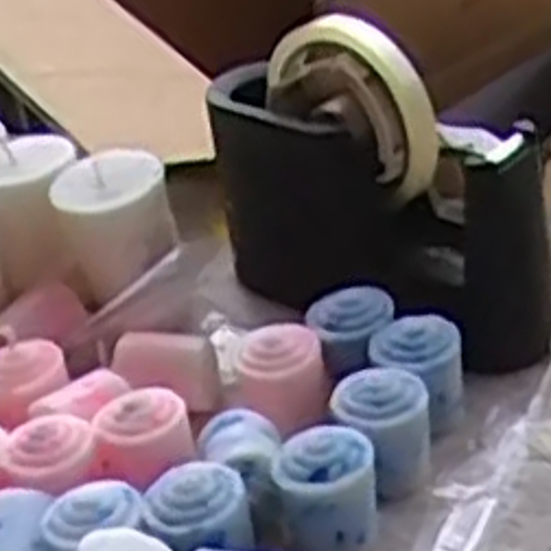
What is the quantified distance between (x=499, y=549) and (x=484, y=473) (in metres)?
0.037

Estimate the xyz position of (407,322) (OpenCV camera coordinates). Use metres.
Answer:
(0.055, 0.020, 0.545)

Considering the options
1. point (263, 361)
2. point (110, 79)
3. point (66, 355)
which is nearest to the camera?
point (263, 361)

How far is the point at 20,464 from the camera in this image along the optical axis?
520 millimetres

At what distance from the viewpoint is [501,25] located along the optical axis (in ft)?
2.853

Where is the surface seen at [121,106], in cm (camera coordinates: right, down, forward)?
(-8.4, -9.3, 74.2)

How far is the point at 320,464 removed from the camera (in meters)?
0.479

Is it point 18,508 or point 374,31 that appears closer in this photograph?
point 18,508

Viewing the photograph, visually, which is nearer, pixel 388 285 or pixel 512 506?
pixel 512 506

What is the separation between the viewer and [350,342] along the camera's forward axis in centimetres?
56.0

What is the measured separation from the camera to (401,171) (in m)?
0.595

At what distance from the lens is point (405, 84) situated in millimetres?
575

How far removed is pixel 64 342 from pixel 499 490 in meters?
0.226

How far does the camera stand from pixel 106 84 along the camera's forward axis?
0.747 meters

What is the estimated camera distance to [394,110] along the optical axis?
1.903ft

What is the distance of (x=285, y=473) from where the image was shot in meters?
0.482

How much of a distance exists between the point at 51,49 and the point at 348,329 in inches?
11.57

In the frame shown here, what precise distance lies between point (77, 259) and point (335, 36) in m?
0.167

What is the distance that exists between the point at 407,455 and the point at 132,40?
40.3cm

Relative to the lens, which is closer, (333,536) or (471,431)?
(333,536)

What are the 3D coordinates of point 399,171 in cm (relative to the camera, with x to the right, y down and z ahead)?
(5.6, -4.7, 59.5)

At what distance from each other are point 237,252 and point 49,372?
0.435ft

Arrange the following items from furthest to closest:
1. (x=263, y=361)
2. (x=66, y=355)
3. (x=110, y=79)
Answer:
(x=110, y=79), (x=66, y=355), (x=263, y=361)
